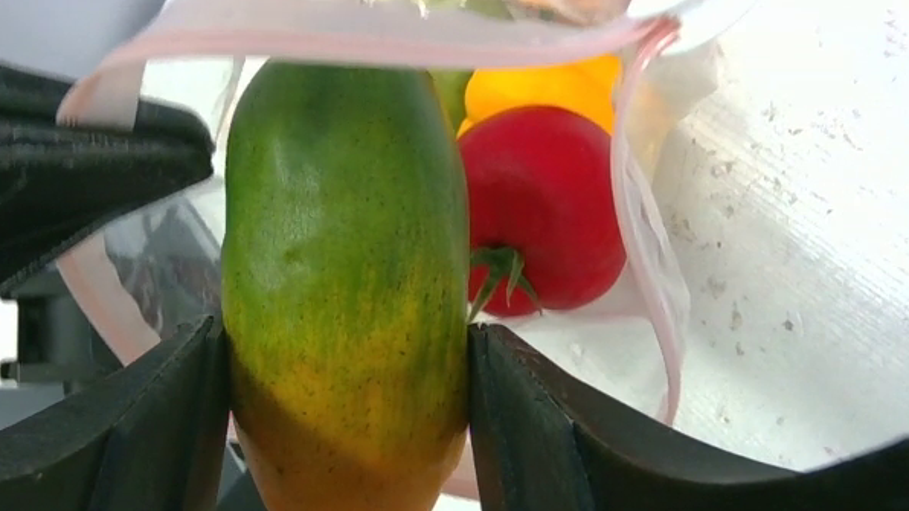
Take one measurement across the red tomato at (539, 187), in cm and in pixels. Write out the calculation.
Actual span ≈ 7.1 cm
Edge pixels: (528, 107), (556, 308)
Span in pixels = √((556 - 528)² + (308 - 107)²) = 203 px
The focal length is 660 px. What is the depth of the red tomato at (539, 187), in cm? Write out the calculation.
Depth = focal length × actual span / span in pixels = 660 × 7.1 / 203 = 23.1 cm
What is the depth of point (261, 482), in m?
0.139
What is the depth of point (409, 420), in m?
0.126
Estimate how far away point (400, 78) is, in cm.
13.1
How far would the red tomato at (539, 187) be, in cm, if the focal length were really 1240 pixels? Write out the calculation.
Depth = focal length × actual span / span in pixels = 1240 × 7.1 / 203 = 43.4 cm
